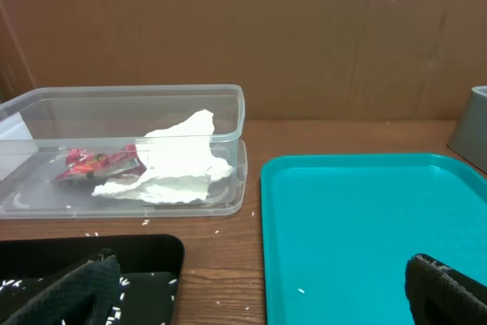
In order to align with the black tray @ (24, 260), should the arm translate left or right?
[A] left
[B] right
A
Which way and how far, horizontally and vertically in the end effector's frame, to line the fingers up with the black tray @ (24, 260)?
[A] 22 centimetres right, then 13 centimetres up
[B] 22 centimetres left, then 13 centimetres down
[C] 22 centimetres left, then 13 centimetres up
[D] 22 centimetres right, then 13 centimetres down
B
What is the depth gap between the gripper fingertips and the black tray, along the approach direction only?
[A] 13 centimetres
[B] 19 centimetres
A
